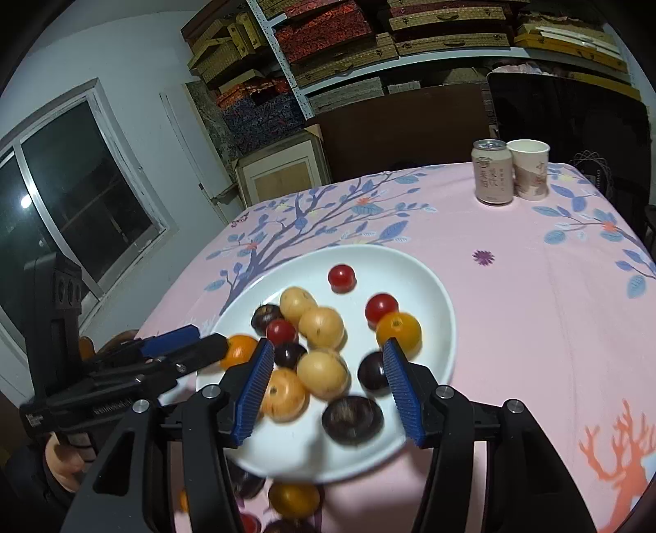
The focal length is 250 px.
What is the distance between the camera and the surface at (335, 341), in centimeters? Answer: 22.0 cm
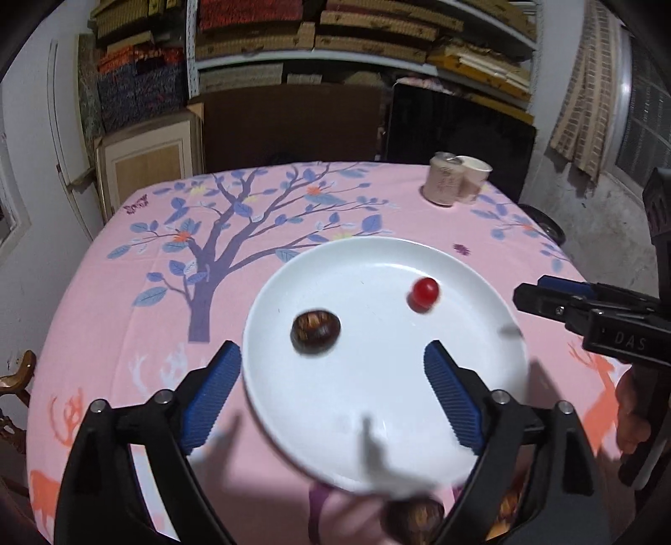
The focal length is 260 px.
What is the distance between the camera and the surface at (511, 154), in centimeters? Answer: 114.6 cm
